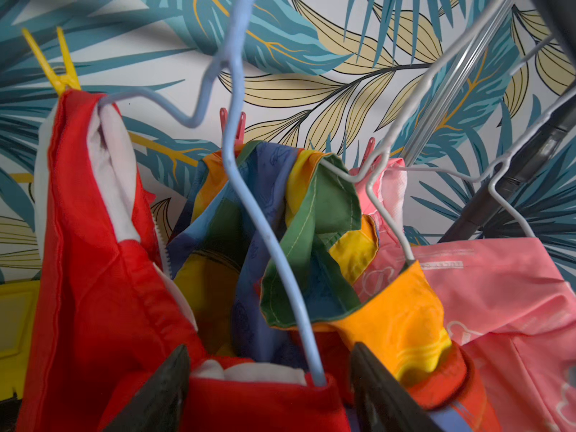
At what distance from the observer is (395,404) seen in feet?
0.222

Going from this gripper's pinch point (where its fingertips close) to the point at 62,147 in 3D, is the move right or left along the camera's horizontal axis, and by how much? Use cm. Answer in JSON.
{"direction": "left", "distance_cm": 9.5}

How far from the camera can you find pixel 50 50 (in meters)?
0.277

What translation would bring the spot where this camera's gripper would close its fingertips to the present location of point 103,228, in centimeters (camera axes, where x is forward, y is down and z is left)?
(1.0, -4.5, 7.8)

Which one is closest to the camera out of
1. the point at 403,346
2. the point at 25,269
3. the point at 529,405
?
the point at 403,346

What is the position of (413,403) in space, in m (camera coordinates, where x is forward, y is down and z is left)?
(0.068, 0.047, -0.034)

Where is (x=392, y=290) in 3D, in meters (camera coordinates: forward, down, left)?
(0.103, 0.029, -0.042)

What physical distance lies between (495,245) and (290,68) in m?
0.403

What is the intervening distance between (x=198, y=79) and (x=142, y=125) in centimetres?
11.4

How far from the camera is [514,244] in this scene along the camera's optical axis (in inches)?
7.34

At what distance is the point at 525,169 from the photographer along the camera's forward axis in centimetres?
25.4

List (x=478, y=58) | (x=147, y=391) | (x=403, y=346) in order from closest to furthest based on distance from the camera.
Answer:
(x=147, y=391), (x=403, y=346), (x=478, y=58)

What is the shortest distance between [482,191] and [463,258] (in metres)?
0.133

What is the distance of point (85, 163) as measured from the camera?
0.104 metres

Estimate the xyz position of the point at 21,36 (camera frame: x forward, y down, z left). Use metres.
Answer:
(0.258, -0.198, 0.313)

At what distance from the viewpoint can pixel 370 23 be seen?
0.472 m

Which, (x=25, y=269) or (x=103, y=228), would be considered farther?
(x=25, y=269)

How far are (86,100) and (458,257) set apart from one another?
0.255m

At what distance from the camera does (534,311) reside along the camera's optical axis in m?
0.167

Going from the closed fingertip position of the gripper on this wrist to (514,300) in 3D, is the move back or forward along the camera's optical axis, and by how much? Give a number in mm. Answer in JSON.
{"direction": "forward", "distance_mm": 75}

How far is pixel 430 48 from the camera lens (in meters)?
0.567

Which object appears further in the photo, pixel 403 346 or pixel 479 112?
pixel 479 112

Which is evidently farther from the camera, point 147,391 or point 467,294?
point 467,294

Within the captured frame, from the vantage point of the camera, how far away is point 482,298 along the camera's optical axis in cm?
18.0

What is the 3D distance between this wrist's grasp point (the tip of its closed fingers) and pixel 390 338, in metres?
0.048

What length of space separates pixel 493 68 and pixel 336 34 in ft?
1.291

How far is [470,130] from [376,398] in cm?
72.3
